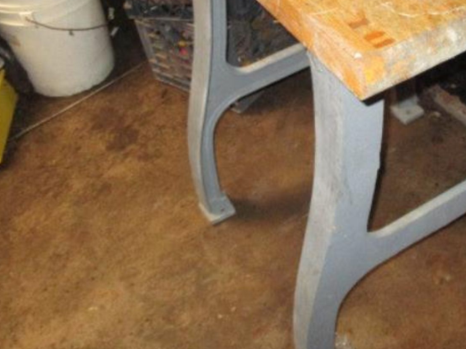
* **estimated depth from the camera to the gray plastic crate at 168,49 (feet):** 7
